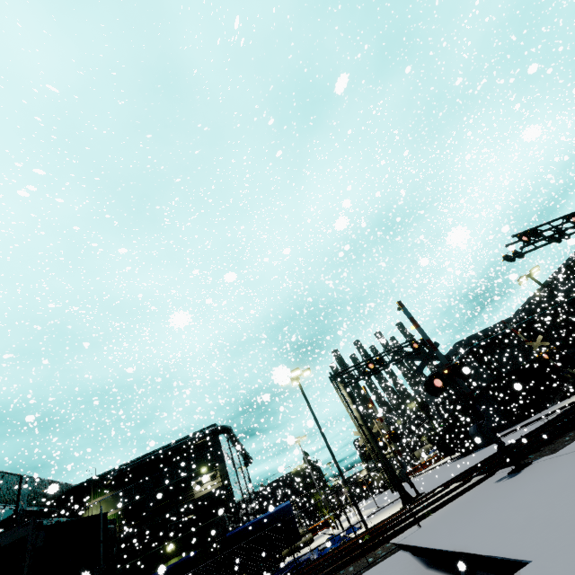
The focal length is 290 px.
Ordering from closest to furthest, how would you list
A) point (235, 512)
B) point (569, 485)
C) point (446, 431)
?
point (569, 485)
point (235, 512)
point (446, 431)

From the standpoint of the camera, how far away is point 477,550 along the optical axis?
518cm

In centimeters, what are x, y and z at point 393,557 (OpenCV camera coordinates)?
(322, 817, 870)

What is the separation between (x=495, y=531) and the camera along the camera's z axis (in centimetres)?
557

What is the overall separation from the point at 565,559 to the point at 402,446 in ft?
293

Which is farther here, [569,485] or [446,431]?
[446,431]

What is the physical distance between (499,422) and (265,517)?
3609 centimetres

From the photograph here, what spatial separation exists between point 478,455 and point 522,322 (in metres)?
21.2

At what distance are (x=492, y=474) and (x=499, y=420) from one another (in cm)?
3425

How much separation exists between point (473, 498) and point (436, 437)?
35.7 meters

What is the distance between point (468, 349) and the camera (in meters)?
37.2

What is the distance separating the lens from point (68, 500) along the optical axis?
100ft

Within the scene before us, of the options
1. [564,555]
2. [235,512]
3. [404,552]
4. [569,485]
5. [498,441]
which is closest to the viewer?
[564,555]

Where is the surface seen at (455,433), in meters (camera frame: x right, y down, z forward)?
(20.38, 17.76, 34.97)

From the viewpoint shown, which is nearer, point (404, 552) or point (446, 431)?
point (404, 552)

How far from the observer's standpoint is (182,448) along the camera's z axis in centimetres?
3300

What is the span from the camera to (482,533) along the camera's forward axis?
5.89 m

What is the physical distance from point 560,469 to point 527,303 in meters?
66.1

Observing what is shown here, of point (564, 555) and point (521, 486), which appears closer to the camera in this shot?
point (564, 555)

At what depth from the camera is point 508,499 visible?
7.07 meters

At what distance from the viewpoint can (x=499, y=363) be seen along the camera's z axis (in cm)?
3725

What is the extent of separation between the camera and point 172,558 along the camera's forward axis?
875 inches

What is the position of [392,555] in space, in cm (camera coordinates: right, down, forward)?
(327, 838, 898)
